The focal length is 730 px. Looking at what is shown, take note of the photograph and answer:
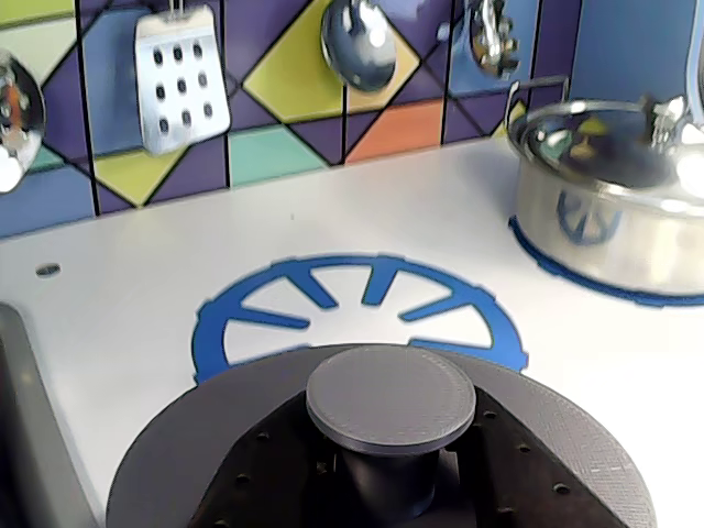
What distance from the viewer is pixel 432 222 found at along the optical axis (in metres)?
0.277

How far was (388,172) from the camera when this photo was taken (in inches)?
12.50

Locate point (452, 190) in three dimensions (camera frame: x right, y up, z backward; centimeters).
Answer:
(3.2, 3.0, -30.4)

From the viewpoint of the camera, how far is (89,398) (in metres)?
0.178

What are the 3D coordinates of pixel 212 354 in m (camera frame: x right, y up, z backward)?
(-0.045, -0.026, -0.197)

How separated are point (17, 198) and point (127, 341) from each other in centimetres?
8.5

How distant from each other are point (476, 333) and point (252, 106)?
0.132 metres

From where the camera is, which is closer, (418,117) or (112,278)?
(112,278)

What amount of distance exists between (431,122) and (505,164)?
0.039 m

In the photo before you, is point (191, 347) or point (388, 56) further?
point (388, 56)

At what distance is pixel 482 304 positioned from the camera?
227 mm

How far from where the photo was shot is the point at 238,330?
0.208m

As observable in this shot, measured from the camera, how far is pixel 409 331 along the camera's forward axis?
212mm

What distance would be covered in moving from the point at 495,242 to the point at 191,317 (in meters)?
0.114

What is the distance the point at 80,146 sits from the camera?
0.822 feet

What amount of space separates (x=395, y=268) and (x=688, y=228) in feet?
0.311

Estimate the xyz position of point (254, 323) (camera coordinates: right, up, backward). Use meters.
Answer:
(-0.036, -0.019, -0.212)

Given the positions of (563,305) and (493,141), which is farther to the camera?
(493,141)

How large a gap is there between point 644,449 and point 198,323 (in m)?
0.127

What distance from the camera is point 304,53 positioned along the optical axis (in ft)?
0.924

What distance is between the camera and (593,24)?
1.106ft
